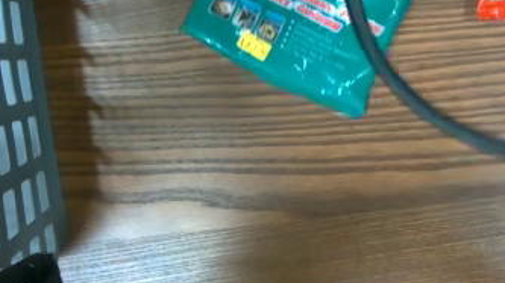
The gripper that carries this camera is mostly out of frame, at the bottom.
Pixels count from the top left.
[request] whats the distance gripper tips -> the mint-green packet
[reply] 25.5 centimetres
